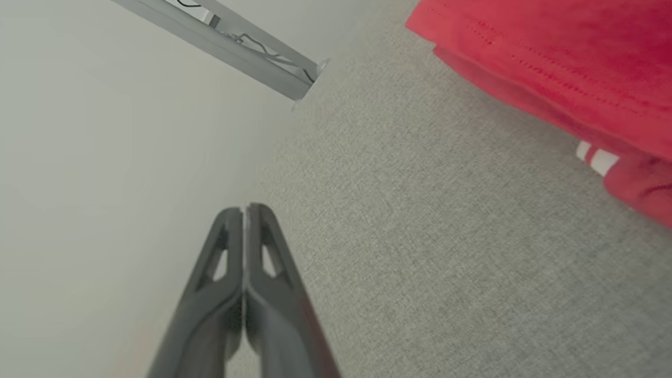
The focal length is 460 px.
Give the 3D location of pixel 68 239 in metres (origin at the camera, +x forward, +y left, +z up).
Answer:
(0.788, 0.503, -0.096)

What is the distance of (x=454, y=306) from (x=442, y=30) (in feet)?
0.401

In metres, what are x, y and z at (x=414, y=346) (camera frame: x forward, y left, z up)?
(0.221, -0.034, -0.072)

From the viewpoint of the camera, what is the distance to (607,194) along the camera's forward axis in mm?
189

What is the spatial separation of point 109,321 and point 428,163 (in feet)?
2.946

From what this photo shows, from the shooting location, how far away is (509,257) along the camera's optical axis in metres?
0.207

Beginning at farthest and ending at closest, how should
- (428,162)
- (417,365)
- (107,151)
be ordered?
(107,151) > (428,162) > (417,365)

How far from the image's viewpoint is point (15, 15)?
1.891ft

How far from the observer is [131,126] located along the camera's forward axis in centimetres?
71.0

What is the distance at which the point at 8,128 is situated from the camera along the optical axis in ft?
2.146

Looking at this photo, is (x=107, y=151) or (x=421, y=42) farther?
(x=107, y=151)

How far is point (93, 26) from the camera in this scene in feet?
2.022

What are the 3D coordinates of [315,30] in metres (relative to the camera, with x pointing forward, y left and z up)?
(0.717, 0.034, 0.249)

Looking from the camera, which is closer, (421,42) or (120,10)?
(421,42)

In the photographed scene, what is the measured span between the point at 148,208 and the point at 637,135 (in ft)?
2.558

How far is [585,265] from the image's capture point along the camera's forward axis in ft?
0.607

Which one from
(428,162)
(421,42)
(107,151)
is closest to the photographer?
(428,162)

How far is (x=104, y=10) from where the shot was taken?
24.03 inches

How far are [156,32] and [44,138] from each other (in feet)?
0.864

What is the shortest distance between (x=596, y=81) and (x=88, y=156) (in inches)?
29.36

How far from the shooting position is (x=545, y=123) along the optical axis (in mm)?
219

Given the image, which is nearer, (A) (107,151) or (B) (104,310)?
(A) (107,151)

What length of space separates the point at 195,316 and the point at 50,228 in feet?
2.818
